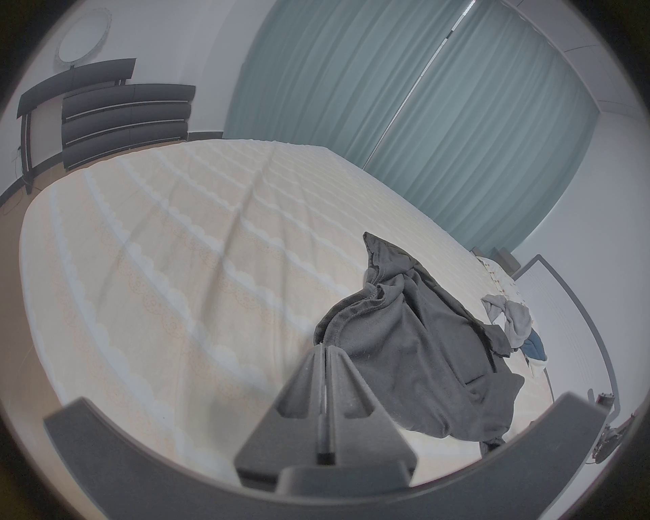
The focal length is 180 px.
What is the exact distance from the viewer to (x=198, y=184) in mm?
245

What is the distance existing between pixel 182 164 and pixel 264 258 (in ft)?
0.93

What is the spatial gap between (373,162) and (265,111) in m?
1.18

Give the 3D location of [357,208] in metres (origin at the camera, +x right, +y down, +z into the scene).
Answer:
(0.096, -0.148, 0.490)

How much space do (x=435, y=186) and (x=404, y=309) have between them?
1.46m

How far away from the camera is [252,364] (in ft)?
0.42

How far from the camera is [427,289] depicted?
33.9 centimetres

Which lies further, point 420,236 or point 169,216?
point 420,236

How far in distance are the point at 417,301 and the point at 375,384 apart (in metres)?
0.16

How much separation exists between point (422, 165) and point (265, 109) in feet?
5.10

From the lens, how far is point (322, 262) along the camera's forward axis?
25.8cm

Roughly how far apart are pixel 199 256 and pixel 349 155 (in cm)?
152.7

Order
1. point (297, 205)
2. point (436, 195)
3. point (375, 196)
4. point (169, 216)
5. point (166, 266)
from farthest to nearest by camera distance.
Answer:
point (436, 195)
point (375, 196)
point (297, 205)
point (169, 216)
point (166, 266)

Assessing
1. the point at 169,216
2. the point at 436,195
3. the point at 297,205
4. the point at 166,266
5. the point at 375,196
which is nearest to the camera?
the point at 166,266

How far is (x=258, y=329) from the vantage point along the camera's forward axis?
0.15 m

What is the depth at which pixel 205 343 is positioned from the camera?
120 mm

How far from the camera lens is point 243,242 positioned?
8.30 inches

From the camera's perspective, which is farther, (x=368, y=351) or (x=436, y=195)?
(x=436, y=195)

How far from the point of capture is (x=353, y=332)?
0.18 metres

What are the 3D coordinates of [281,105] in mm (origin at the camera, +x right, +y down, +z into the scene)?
(-401, -1446, 1288)

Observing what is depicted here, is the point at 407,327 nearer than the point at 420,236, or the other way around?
the point at 407,327

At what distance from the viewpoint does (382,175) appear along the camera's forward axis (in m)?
1.36

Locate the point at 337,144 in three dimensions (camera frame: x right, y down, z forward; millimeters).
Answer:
(112, -993, 1342)
